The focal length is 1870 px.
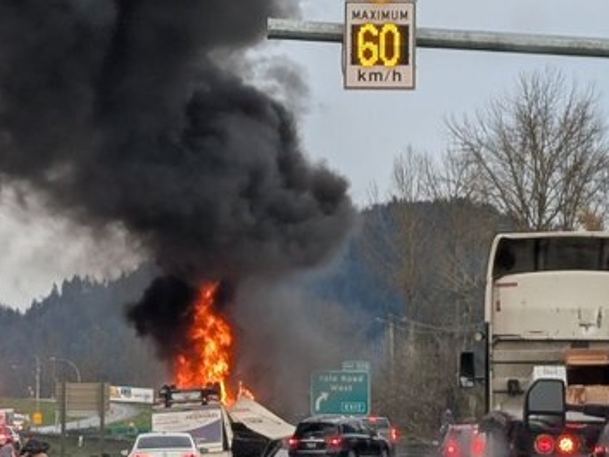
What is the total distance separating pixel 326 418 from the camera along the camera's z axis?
58043 millimetres

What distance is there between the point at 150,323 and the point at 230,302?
11.3 ft

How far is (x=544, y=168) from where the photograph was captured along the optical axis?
68.6 metres

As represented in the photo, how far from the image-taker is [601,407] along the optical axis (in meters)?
11.9

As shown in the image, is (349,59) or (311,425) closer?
(349,59)

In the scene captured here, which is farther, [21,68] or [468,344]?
[468,344]

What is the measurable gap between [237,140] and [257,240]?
12.3 ft

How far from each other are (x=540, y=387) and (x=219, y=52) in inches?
2119

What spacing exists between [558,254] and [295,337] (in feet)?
170

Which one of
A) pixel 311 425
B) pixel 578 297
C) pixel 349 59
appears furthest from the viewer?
pixel 311 425

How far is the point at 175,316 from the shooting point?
222 feet

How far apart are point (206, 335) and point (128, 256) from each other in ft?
13.3

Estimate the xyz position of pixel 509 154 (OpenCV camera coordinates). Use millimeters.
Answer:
(7563, -2739, 69748)

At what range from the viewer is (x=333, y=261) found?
228 ft

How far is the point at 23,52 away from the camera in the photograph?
59115 millimetres

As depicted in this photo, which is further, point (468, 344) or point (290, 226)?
point (468, 344)

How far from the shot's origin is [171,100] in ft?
208

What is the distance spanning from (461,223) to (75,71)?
21.4 m

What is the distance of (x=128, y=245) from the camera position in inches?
2598

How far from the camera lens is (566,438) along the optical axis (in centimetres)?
1599

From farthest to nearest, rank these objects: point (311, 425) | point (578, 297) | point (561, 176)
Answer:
point (561, 176)
point (311, 425)
point (578, 297)

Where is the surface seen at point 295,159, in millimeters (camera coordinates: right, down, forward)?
(-310, -2474, 67278)

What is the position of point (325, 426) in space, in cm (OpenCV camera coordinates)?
(62, 598, 5666)
